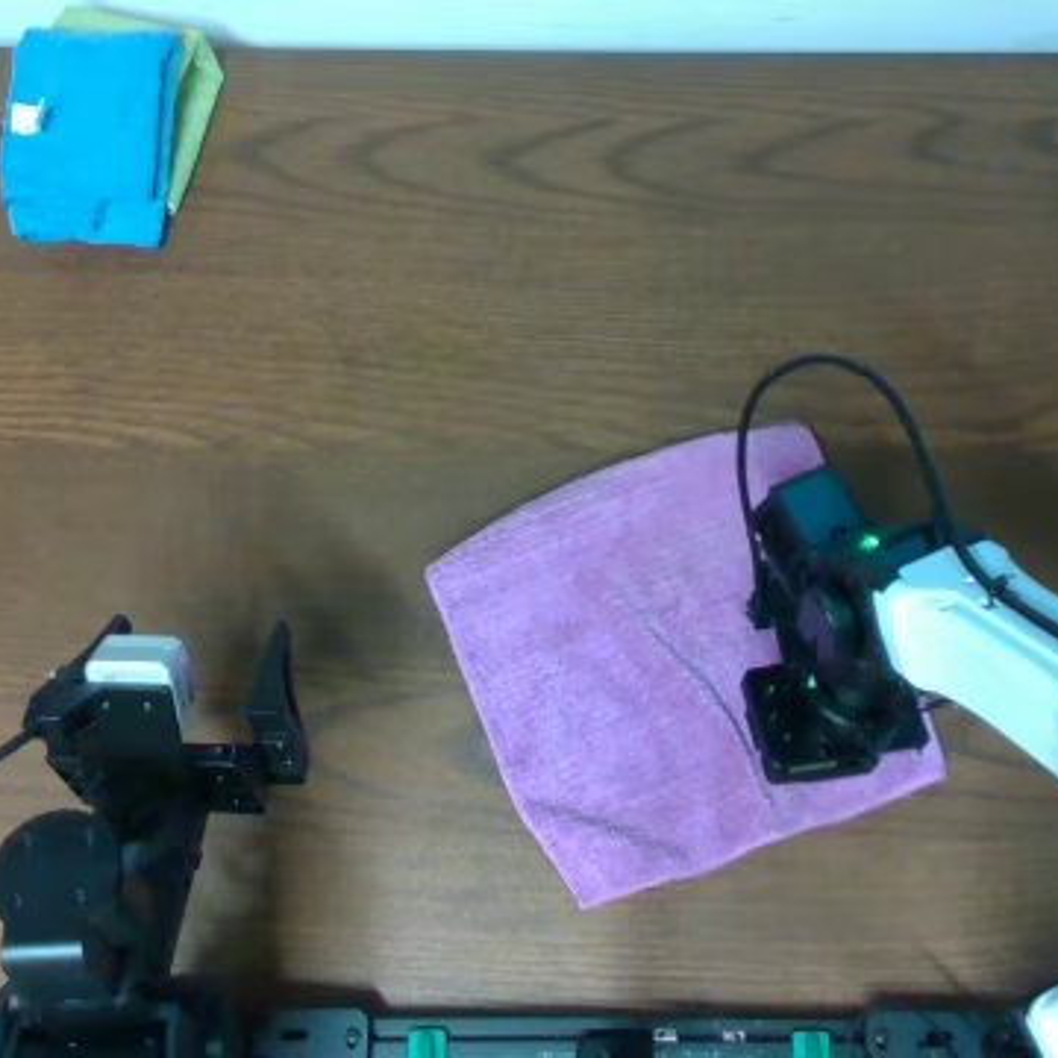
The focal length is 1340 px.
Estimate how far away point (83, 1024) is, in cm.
63.3
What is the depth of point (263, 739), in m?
0.708
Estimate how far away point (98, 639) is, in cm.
73.8
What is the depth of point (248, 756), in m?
0.689
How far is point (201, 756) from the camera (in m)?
0.680
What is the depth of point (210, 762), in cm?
67.9
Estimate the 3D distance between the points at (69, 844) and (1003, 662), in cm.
40.6
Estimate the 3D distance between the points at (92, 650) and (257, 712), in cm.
10.9
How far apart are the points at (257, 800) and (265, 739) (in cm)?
3.6
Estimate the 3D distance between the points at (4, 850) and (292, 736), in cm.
16.2
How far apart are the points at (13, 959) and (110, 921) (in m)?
0.042
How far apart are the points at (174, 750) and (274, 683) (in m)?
0.061
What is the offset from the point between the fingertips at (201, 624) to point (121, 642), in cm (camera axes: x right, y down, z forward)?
-4.5, 1.0, 0.0
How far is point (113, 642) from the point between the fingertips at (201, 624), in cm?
4.8
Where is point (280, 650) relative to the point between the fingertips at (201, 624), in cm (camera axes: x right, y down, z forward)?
5.1, 1.2, -2.8
